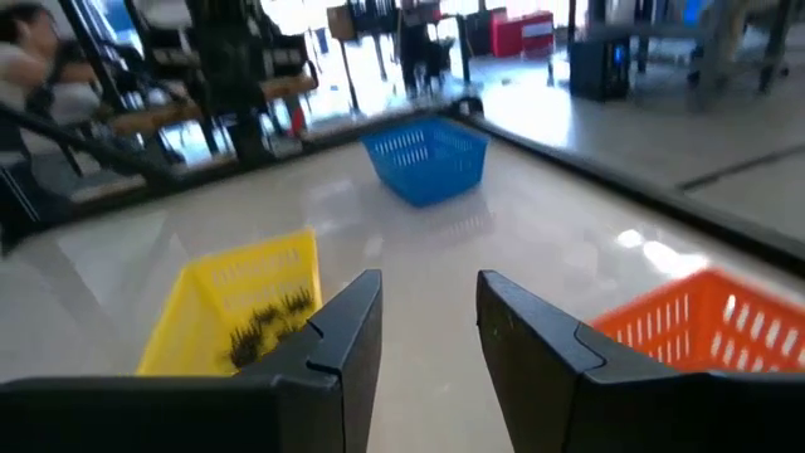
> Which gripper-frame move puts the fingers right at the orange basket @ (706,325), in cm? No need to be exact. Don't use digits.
Right by seventeen centimetres, then down by eight centimetres, then forward by eleven centimetres.
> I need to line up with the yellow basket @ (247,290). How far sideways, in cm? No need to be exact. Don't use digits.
Left by fourteen centimetres.
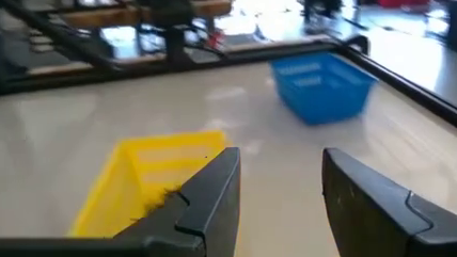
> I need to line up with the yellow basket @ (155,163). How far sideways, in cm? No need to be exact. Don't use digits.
Left by twelve centimetres.
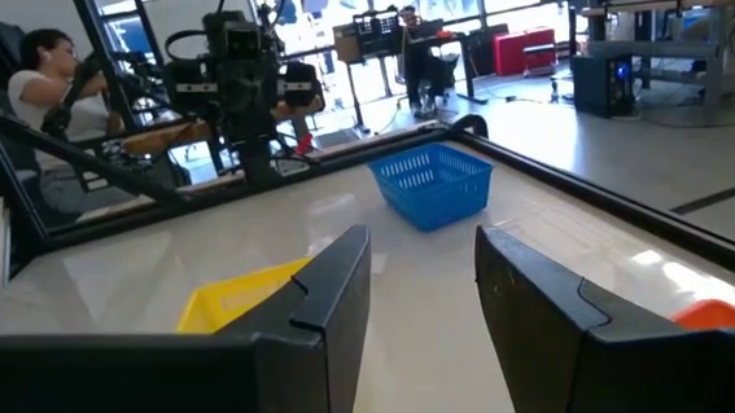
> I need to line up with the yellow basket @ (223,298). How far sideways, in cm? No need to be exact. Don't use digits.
Left by sixteen centimetres.
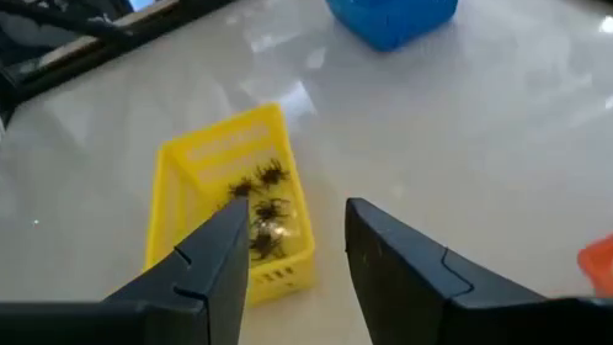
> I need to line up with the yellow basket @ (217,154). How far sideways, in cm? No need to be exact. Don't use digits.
Left by six centimetres.
